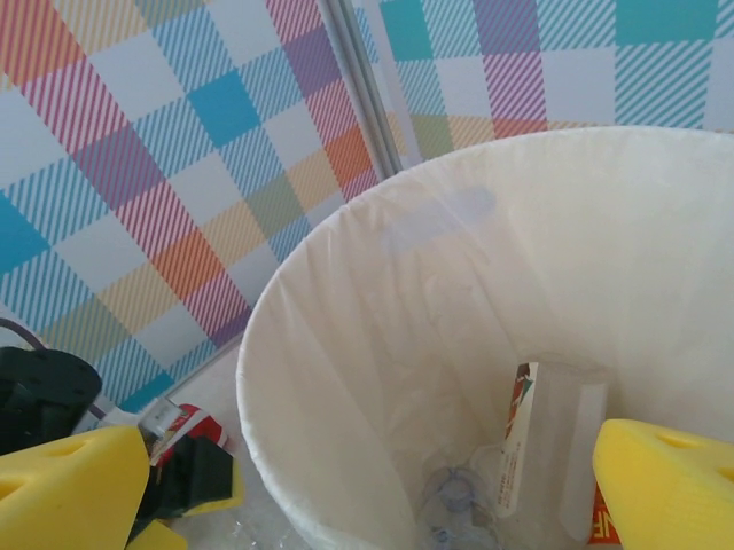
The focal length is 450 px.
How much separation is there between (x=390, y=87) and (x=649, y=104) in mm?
416

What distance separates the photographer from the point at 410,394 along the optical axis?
1.196 feet

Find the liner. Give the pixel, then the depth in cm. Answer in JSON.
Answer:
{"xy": [379, 344], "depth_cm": 32.6}

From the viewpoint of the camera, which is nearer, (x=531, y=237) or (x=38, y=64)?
(x=531, y=237)

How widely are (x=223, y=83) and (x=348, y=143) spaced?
251 millimetres

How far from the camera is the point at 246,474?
518 millimetres

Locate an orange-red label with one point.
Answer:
[603, 524]

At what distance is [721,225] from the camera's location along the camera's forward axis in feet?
0.76

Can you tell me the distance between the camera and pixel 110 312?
0.66 m

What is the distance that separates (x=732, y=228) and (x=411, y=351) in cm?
21.3

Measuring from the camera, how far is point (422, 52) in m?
0.67

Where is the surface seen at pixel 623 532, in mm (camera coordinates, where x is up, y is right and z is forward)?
(-48, 49, 84)

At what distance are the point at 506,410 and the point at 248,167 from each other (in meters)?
0.54

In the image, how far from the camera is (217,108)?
66.9 centimetres

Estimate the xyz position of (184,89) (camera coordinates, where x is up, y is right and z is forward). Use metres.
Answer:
(0.264, -0.251, 0.633)

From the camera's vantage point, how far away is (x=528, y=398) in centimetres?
34.4

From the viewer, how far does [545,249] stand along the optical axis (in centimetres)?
31.9

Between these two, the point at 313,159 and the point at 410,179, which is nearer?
the point at 410,179
